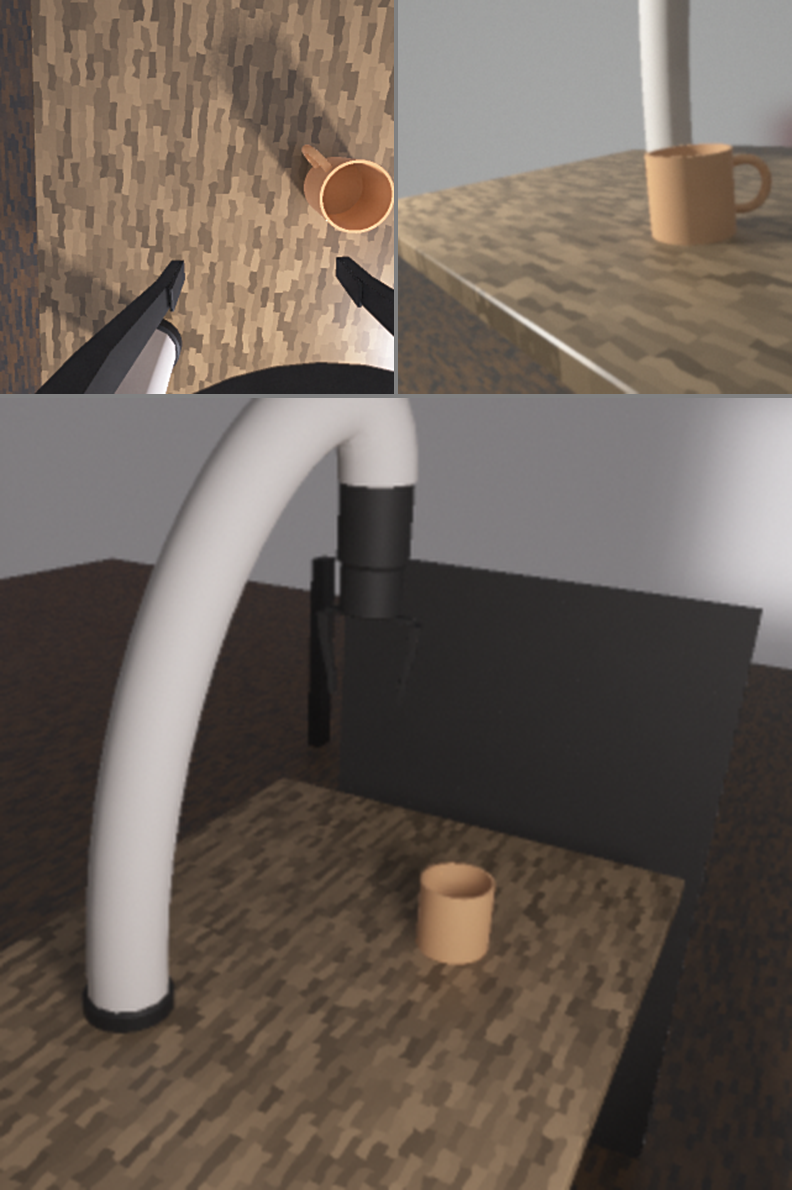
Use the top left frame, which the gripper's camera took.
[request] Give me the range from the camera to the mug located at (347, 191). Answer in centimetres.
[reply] 38.2 cm
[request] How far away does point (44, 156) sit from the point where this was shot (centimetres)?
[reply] 44.1 cm
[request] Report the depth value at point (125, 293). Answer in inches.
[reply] 18.2 in
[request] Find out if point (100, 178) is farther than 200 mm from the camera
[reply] yes
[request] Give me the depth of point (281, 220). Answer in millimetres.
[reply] 407 mm
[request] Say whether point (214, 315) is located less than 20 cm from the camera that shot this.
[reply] no
